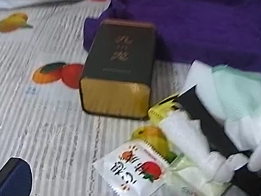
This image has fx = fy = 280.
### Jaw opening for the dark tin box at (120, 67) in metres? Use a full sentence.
The real width of the dark tin box at (120, 67) is roughly 0.078 m.

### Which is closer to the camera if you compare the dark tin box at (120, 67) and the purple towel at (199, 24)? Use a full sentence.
Comparing how far the dark tin box at (120, 67) and the purple towel at (199, 24) are from the camera, the nearer is the dark tin box.

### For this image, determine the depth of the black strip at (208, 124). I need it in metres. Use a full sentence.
The scene depth at the black strip at (208, 124) is 0.280 m.

